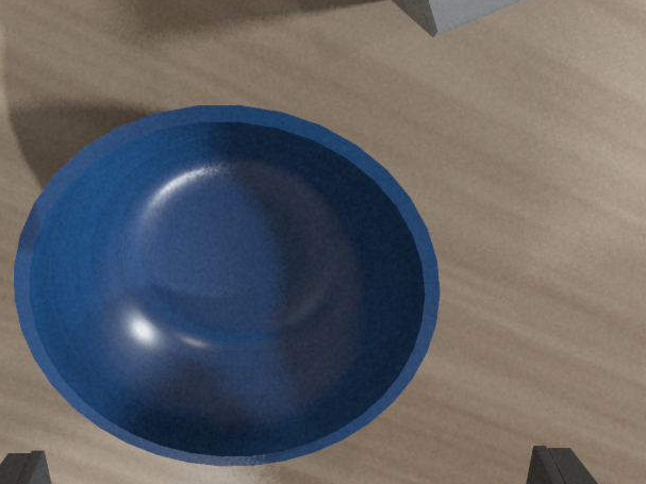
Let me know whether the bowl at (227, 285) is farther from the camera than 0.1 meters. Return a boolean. True
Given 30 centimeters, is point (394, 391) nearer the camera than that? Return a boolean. True
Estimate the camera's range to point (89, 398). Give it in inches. About 5.7 inches.
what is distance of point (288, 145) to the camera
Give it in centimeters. About 13.5 centimeters.
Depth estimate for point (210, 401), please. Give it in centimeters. About 16.0 centimeters.
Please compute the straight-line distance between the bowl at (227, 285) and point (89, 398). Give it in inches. About 1.6 inches.
